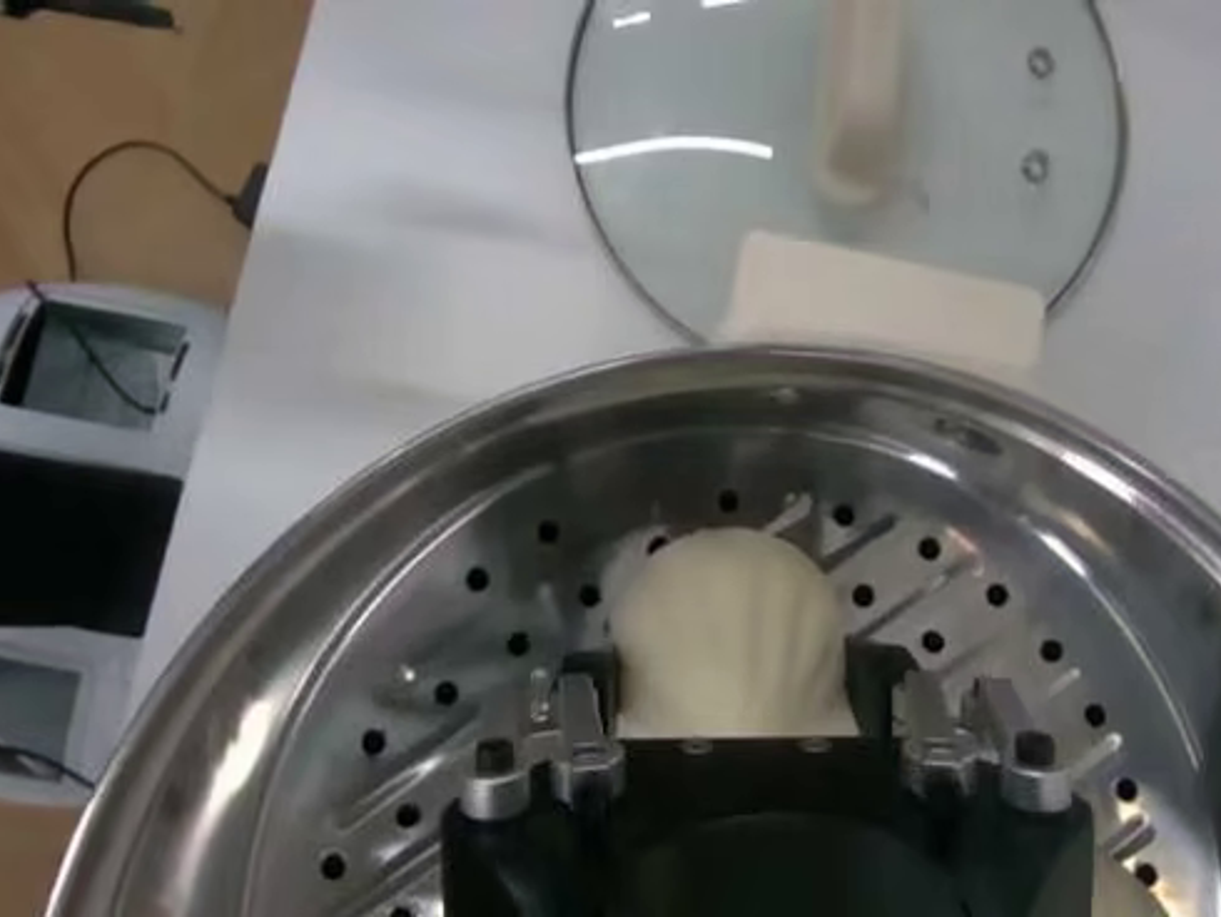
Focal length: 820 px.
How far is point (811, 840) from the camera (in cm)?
13.1
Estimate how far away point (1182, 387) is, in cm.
40.1
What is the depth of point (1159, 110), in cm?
41.5
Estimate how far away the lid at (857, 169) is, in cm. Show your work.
Actual span ≈ 27.1 cm
Endpoints: (576, 169), (1120, 169)
Span in pixels = 1120 - 576 = 544 px
Distance from the camera = focal length * actual span / span in pixels = 820 * 27.1 / 544 = 40.8 cm
